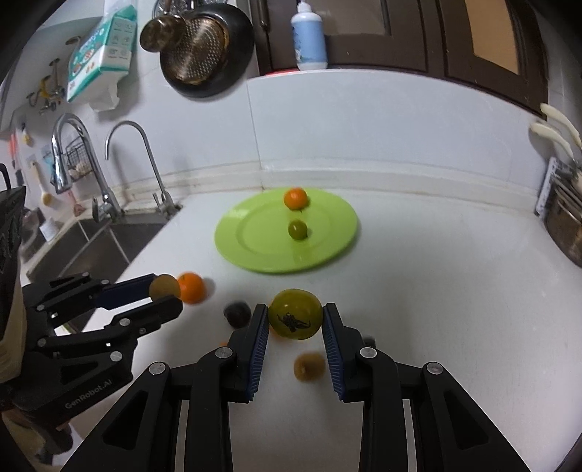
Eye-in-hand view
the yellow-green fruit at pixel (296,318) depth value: 4.3 inches
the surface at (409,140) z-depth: 14.5 inches
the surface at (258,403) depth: 6.1 inches
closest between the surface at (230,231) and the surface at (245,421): the surface at (245,421)
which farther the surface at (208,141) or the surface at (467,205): the surface at (208,141)
